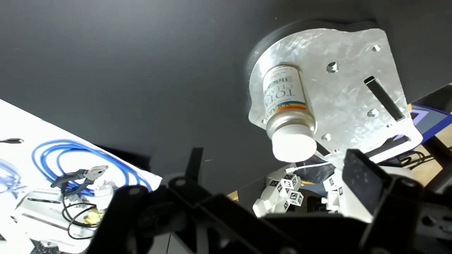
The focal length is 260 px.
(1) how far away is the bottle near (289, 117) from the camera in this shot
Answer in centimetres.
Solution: around 24.5 centimetres
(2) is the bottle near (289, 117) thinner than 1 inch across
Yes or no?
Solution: no
